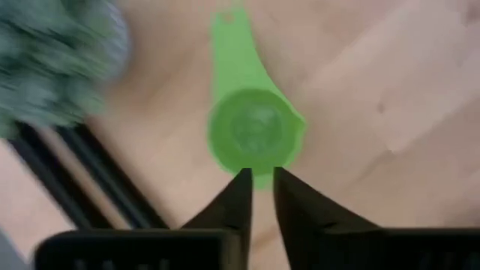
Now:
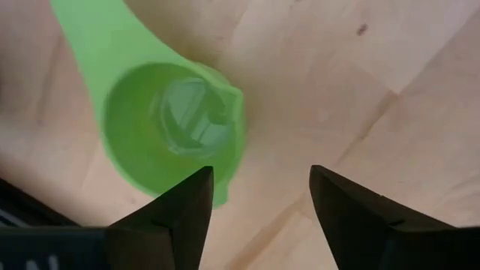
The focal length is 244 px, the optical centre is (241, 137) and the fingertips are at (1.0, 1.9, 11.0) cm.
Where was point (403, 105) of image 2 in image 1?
[395, 161]
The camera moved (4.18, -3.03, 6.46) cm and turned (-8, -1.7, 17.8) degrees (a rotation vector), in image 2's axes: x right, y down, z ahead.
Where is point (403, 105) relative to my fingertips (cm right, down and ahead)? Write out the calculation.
In image 1: (395, 161)
Lens distortion: small
With the camera's turn undone = (395, 161) rotated by (8, 1.7, -17.8) degrees = (401, 77)
Parallax in y = 77 - 105 = -28 px
Pixels from centre = 77 - 137 = -60 px
Depth = (focal length · move down - pixels from centre · move ahead) / parallax = (244 · (-3.03) - (-60) · 6.46) / (-28) = (-739.32 - (-387.6)) / (-28) = -351.72 / (-28) = 12.6 cm
Right of the camera = (x - centre x) · depth / focal length = (403 - 241) · 12.6 / 244 = 8.4 cm
Down from the camera = (y - centre y) · depth / focal length = (105 - 137) · 12.6 / 244 = -1.7 cm
From the fingertips = (right, down, depth) - fingertips = (8.4, -1.7, 12.6) - (1.0, 1.9, 11.0) = (7.4, -3.6, 1.6) cm
Between the fingers? no
